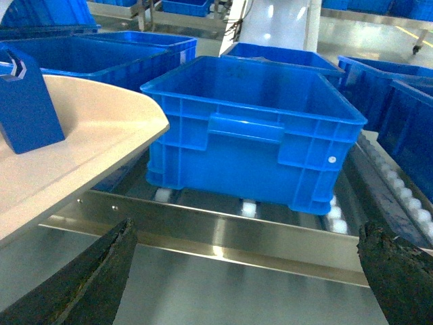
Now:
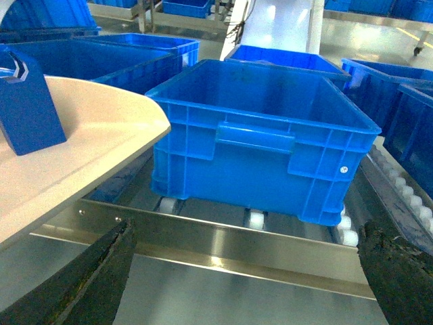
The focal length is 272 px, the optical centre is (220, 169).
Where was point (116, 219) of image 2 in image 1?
[116, 208]
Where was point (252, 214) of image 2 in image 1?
[245, 204]
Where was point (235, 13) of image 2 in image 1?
[233, 12]
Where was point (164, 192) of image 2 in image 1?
[160, 183]
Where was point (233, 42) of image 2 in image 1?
[231, 39]
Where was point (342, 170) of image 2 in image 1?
[330, 160]
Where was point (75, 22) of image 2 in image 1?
[74, 20]
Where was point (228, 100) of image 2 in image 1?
[224, 96]
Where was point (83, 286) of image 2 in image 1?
on the gripper
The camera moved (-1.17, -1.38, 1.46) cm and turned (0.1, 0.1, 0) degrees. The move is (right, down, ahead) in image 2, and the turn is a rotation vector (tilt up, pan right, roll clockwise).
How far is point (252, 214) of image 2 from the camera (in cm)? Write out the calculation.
Match in image 1: (245, 204)
Lens distortion: small
Without the rotation = (245, 204) rotated by (-0.1, -0.1, 0) degrees = (245, 204)
Parallax in y = 204 - 214 = -10 px
Pixels from centre = 204 - 169 = 35 px
Depth = (focal length * move down - pixels from centre * move ahead) / parallax = (272 * (-1.38) - 35 * 1.46) / (-10) = (-375.36 - 51.1) / (-10) = -426.46 / (-10) = 42.6 cm
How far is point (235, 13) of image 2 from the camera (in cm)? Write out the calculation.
Match in image 1: (233, 12)
Lens distortion: small
Without the rotation = (233, 12) rotated by (-0.1, -0.1, 0) degrees = (233, 13)
Parallax in x = 233 - 235 = -2 px, too small to triangulate
Estimated depth: about 133.8 cm
